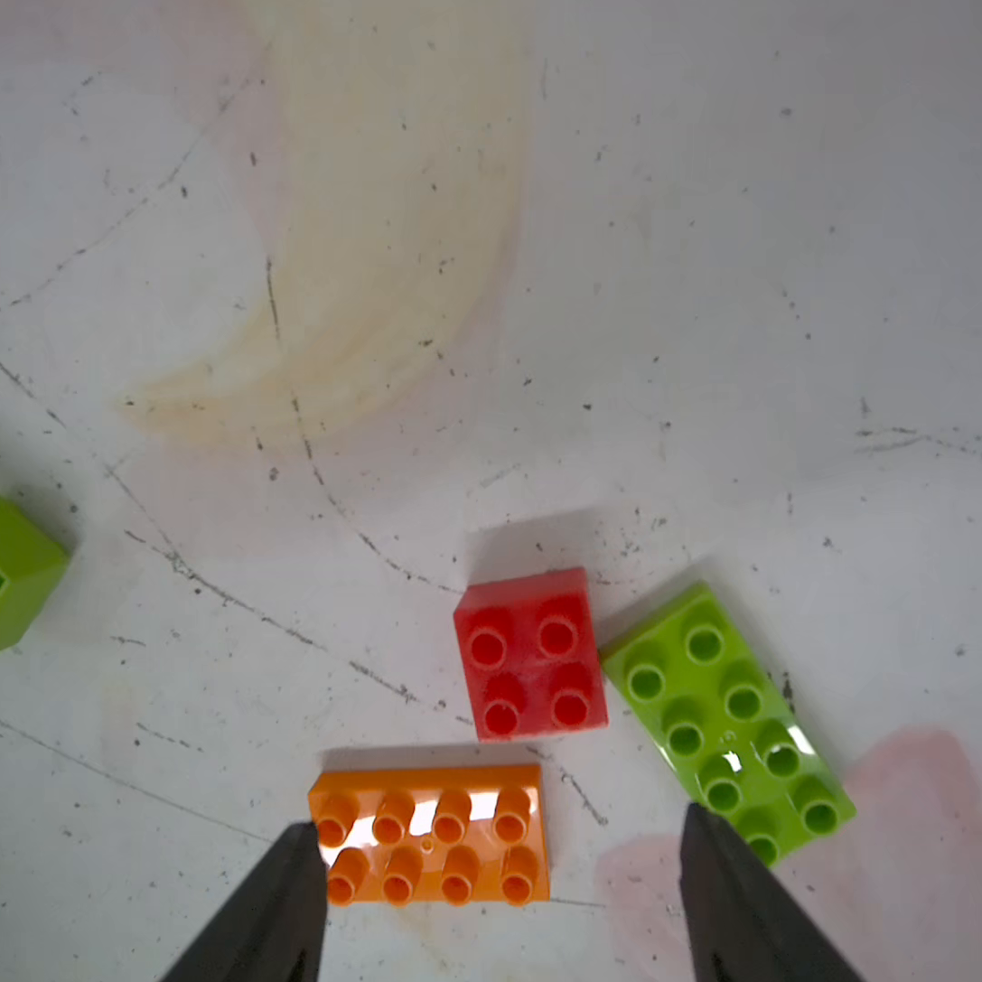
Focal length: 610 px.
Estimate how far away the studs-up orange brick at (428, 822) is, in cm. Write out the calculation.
True size ≈ 3.4 cm
Endpoints: (426, 770), (431, 900)
Size in the image = sqrt((431 - 426)^2 + (900 - 770)^2) = 130 px
Distance from the camera = focal length * true size / size in the image = 610 * 3.4 / 130 = 16.0 cm
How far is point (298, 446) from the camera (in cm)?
16.1
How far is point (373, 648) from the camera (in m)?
0.167
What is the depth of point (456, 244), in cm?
14.7
